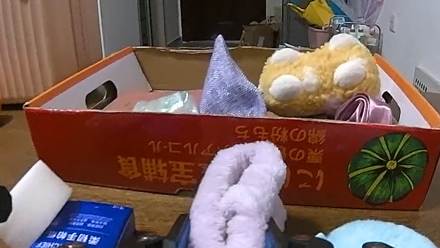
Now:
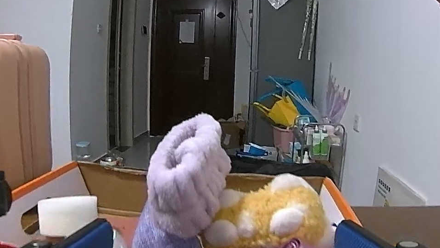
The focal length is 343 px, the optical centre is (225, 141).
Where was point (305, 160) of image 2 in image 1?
hidden
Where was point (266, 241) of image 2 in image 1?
[330, 95]
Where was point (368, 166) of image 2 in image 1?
[405, 65]
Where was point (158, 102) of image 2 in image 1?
[189, 9]
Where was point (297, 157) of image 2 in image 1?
hidden
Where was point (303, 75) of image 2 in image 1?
out of view
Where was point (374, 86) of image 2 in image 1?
out of view
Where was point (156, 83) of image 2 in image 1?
out of view
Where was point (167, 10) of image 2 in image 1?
out of view
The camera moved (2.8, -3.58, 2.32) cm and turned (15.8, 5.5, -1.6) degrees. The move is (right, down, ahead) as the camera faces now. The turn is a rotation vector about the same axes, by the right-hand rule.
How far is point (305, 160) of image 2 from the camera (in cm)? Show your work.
In image 1: hidden, so can't triangulate
Depth ≈ 192.8 cm
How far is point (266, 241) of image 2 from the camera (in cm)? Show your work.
In image 1: (330, 95)
Lens distortion: too large to triangulate
Depth ≈ 23.9 cm
